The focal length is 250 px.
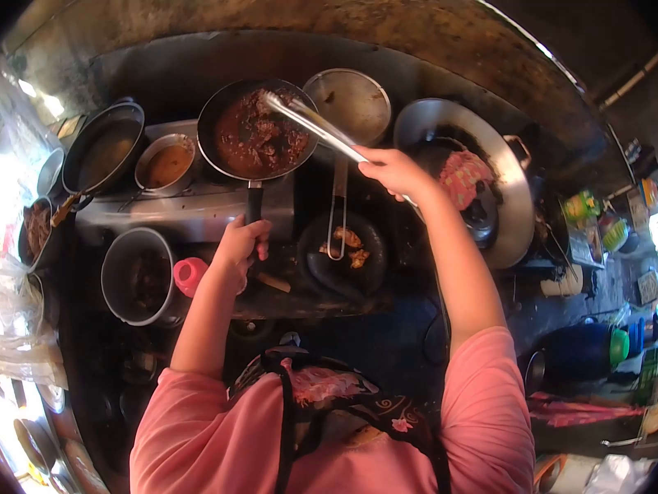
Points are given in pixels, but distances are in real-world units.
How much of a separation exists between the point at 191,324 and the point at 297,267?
36.7cm

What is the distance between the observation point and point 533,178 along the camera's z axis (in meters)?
0.89

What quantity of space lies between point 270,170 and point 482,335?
46.4 centimetres

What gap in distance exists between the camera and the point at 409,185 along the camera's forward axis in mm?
326

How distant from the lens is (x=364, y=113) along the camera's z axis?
0.62 metres

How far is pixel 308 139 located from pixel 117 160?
0.54m

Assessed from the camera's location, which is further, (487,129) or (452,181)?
(487,129)

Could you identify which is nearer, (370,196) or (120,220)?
(120,220)

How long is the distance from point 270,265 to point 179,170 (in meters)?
0.34

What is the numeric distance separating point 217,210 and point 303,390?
0.47m

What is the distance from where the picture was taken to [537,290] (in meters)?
1.61

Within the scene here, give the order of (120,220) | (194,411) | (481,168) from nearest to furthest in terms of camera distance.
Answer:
(194,411), (120,220), (481,168)

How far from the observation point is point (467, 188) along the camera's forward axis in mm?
587

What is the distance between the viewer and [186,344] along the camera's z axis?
30.6 centimetres

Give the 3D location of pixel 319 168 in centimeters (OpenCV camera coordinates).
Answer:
(-2.4, -20.4, 63.7)

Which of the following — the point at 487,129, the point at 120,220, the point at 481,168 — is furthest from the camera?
the point at 487,129

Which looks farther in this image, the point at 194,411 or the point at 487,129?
the point at 487,129

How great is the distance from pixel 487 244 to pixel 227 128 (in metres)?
0.81

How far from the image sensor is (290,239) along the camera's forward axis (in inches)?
26.15

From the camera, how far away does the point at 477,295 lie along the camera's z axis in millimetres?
287

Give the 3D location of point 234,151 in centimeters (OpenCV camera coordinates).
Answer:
(-19.3, -19.5, 46.6)

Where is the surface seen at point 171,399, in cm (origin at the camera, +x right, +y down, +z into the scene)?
(-19.0, 18.1, 21.9)

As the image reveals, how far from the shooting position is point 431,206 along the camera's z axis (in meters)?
0.31
